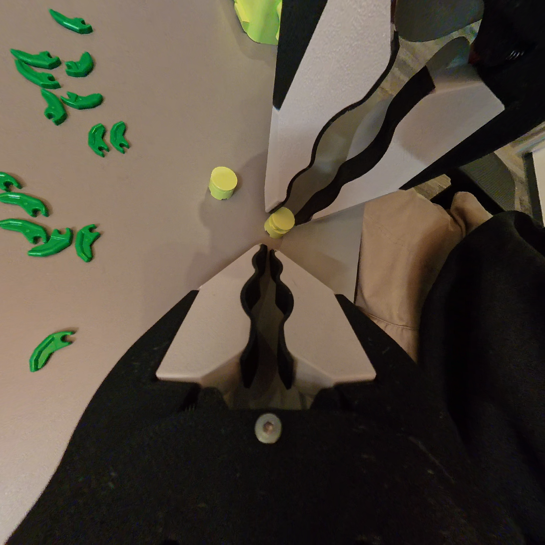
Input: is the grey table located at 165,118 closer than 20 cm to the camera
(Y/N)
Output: Y
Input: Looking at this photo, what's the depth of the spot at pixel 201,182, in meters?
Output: Roughly 0.147 m
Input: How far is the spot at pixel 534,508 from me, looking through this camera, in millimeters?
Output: Roughly 148 mm
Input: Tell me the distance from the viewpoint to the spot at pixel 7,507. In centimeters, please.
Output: Roughly 8.8 cm
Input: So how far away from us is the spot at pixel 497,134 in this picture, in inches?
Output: Roughly 3.2 in
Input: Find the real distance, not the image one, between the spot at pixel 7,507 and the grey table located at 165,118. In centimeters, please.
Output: Roughly 20.1 cm
